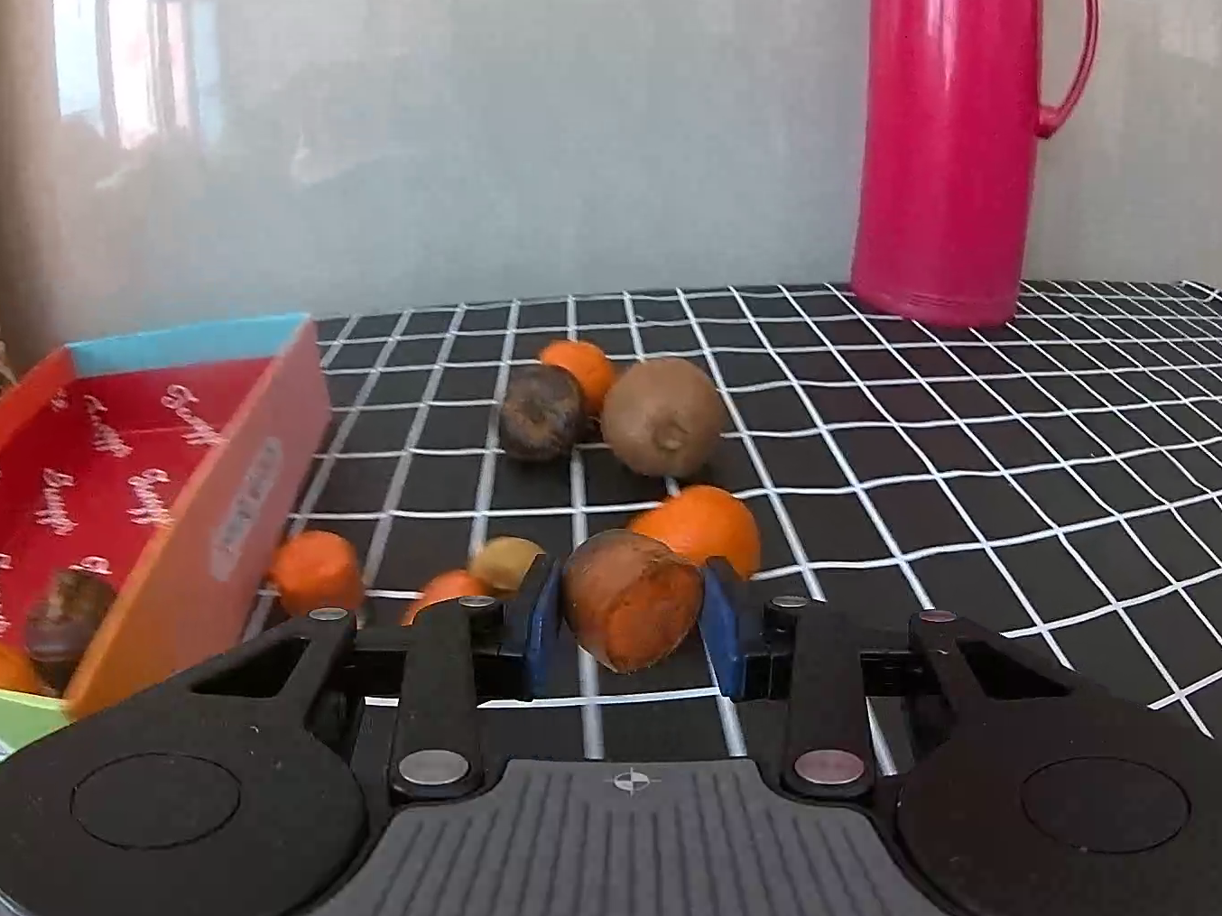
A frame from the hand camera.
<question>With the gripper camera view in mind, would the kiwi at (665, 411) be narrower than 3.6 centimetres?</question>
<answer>No.</answer>
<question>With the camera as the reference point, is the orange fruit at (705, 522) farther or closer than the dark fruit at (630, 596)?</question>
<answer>farther</answer>
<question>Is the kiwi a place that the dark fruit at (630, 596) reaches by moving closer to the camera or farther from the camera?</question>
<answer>farther</answer>
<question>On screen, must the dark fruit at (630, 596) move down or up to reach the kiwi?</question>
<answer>up</answer>
